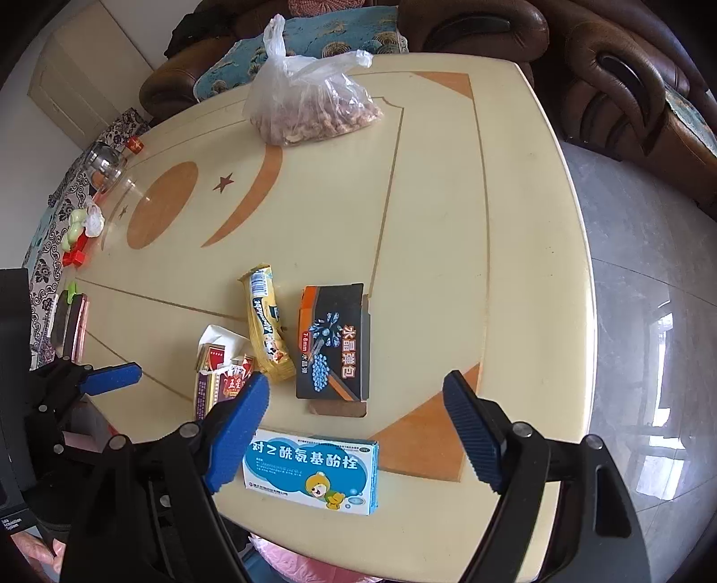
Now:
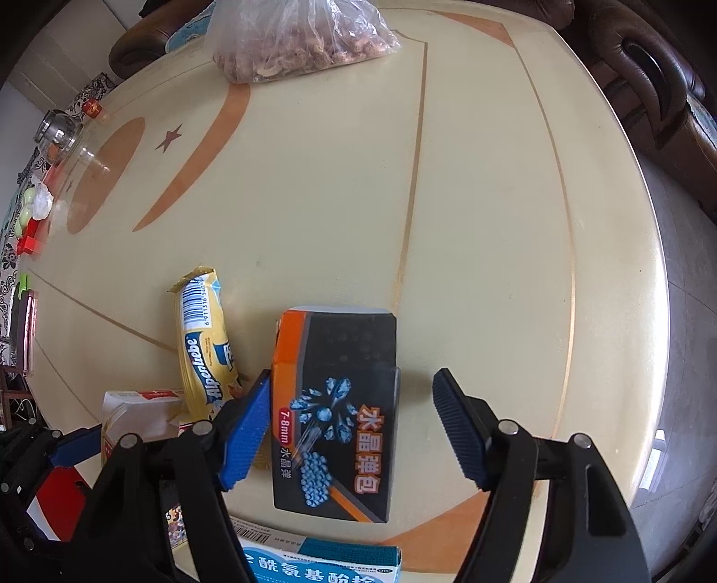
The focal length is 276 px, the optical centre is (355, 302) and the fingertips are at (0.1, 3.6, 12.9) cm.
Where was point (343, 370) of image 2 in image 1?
[335, 309]
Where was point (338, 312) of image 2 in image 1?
[333, 285]
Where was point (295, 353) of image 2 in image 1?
[311, 303]
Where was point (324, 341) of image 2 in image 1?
[326, 297]
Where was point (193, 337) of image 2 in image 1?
[258, 299]
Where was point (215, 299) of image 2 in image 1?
[270, 282]
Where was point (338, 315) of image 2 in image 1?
[333, 286]
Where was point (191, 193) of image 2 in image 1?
[247, 223]
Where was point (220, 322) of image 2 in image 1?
[272, 295]
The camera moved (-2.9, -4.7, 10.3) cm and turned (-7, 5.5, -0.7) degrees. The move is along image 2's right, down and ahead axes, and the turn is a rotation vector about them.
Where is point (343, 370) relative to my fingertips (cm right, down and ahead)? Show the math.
Same point in image 1: (335, 309)
Lens distortion: small
With the camera's turn undone = (335, 309) rotated by (7, -5.5, 0.7) degrees = (308, 275)
Disparity in y = 275 - 370 = -95 px
Pixels from centre = 275 - 302 = -27 px
Depth = (focal length * move down - pixels from centre * move ahead) / disparity = (276 * (-4.7) - (-27) * 10.3) / (-95) = (-1297.2 - (-278.1)) / (-95) = -1019.1 / (-95) = 10.7 cm
Right of the camera = (x - centre x) * depth / focal length = (343 - 355) * 10.7 / 276 = -0.5 cm
Down from the camera = (y - centre y) * depth / focal length = (370 - 302) * 10.7 / 276 = 2.6 cm
From the fingertips = (right, down, depth) - fingertips = (-0.5, 2.6, 10.7) - (0.1, 3.6, 12.9) = (-0.6, -1.0, -2.2) cm
Between the fingers? maybe
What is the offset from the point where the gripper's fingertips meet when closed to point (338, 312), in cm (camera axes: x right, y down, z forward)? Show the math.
Same point in image 1: (333, 285)
Lens distortion: small
With the camera's turn undone = (333, 285) rotated by (7, -5.5, 0.7) degrees = (306, 250)
Disparity in y = 250 - 312 = -62 px
Pixels from centre = 250 - 302 = -52 px
Depth = (focal length * move down - pixels from centre * move ahead) / disparity = (276 * (-4.7) - (-52) * 10.3) / (-62) = (-1297.2 - (-535.6)) / (-62) = -761.6 / (-62) = 12.3 cm
Right of the camera = (x - centre x) * depth / focal length = (338 - 355) * 12.3 / 276 = -0.8 cm
Down from the camera = (y - centre y) * depth / focal length = (312 - 302) * 12.3 / 276 = 0.4 cm
From the fingertips = (right, down, depth) - fingertips = (-0.8, 0.4, 12.3) - (0.1, 3.6, 12.9) = (-0.9, -3.2, -0.6) cm
Between the fingers? no
